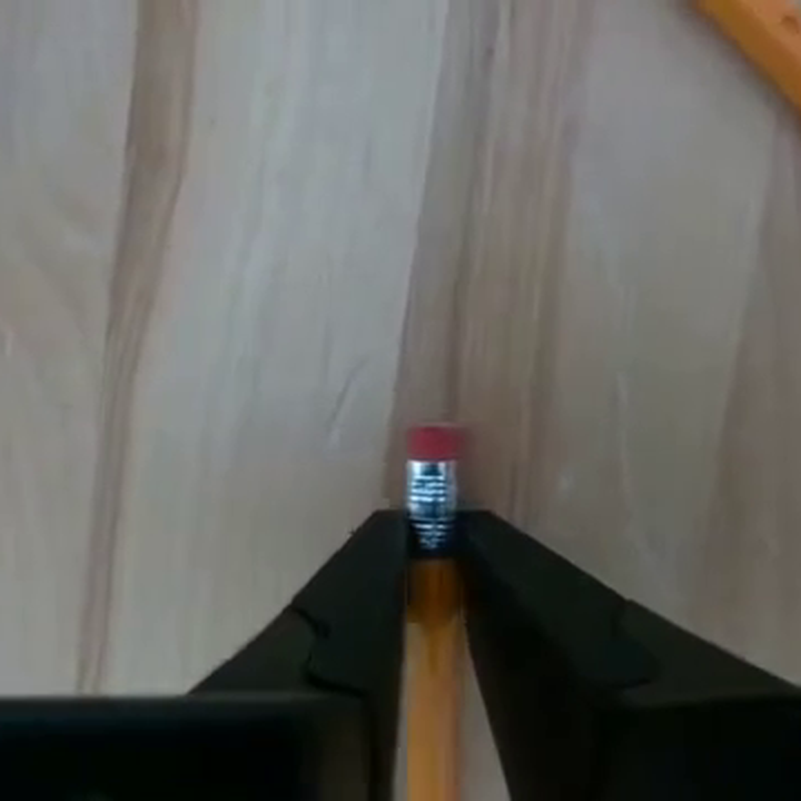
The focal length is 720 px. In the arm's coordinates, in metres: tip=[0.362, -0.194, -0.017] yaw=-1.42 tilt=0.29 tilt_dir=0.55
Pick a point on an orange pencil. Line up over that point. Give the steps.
Orange pencil: at (777, 34)
Going straight down, the gripper lands at: (426, 533)
Gap right in the picture ≈ 0.042 m
Gap up in the picture ≈ 0.064 m
Picture right, in the arm's axes = (cos(yaw), sin(yaw)) = (cos(-1.42), sin(-1.42)) = (0.150, -0.989)
Picture up, in the arm's axes = (-sin(yaw), cos(yaw)) = (0.989, 0.150)
Move = gap right × picture right + gap up × picture up = 0.042 × (0.150, -0.989) + 0.064 × (0.989, 0.150) = (0.070, -0.032) m
Goal = tip + move = (0.362, -0.194) + (0.070, -0.032) = (0.432, -0.226) m
Distance to move = √(0.070² + (-0.032)²) = 0.077 m
Lined up before moving (within 0.02 m)? 0.077 ≥ 0.02, so no
